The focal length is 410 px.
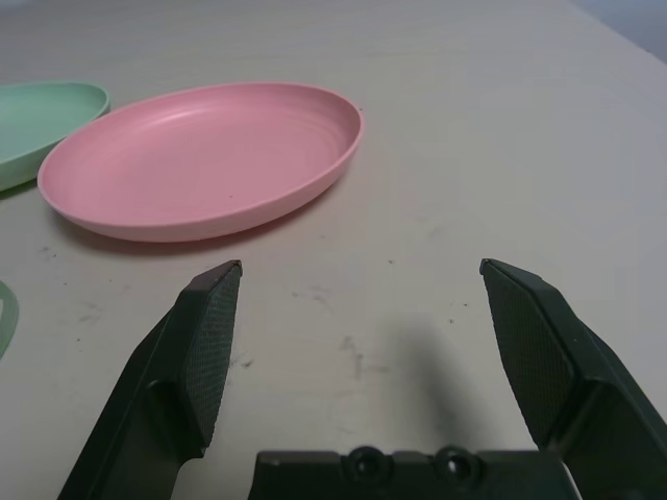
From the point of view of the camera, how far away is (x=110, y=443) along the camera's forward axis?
0.067m

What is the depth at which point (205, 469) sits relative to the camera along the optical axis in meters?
0.128

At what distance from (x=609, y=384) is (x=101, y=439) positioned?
0.291ft

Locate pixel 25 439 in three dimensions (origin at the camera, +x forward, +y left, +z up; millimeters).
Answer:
(138, 102, -64)

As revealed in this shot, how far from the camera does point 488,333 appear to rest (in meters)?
0.158

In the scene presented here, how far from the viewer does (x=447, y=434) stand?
13.1 centimetres

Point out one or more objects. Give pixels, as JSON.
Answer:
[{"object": "pink plate", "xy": [203, 158]}]

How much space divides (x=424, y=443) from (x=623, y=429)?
7.0 centimetres

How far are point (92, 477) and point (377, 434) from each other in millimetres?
91

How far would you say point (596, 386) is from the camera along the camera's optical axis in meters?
0.074

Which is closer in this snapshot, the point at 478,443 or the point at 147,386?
the point at 147,386

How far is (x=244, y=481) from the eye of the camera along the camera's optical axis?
4.89 inches

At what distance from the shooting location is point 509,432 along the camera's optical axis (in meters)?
0.130

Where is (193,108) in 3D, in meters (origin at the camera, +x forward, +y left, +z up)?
(0.318, 0.105, 0.110)

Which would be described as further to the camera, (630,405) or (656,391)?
(656,391)

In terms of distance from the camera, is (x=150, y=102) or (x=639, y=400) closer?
(x=639, y=400)

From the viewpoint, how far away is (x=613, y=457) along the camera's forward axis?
0.072 m

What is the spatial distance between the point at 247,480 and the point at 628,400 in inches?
4.10
